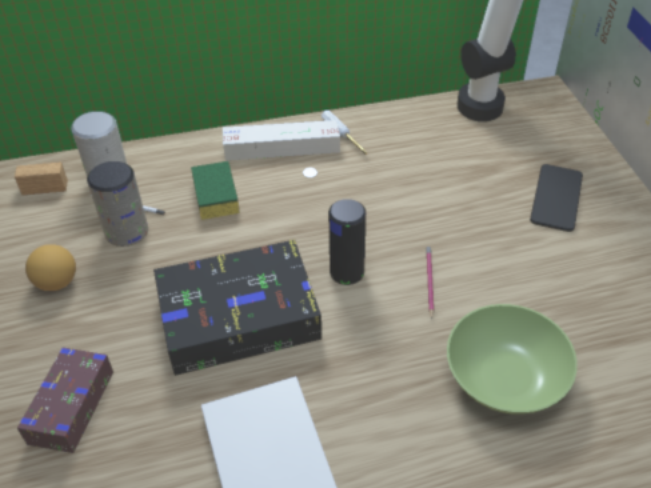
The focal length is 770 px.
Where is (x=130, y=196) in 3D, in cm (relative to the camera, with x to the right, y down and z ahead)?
(-28.3, -6.9, 114.8)

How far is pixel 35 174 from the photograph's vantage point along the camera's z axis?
1266 mm

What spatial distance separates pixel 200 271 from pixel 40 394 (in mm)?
256

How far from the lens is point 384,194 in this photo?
1.284 m

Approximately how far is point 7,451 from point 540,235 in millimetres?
815

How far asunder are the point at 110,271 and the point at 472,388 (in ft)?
1.846

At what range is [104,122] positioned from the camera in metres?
1.226

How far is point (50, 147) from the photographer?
60.91 inches

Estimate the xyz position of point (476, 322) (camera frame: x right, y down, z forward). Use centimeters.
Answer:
(21.0, 10.8, 105.4)

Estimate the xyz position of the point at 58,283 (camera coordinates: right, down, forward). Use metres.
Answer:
(-0.374, 0.055, 1.120)

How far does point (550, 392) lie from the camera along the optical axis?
0.992 meters

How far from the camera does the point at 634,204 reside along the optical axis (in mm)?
1258

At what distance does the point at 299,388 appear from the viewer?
1005 millimetres

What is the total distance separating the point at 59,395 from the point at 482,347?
0.552 m

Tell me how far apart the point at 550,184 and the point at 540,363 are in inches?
14.71

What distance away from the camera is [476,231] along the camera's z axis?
1221mm

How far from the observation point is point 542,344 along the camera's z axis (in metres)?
1.042
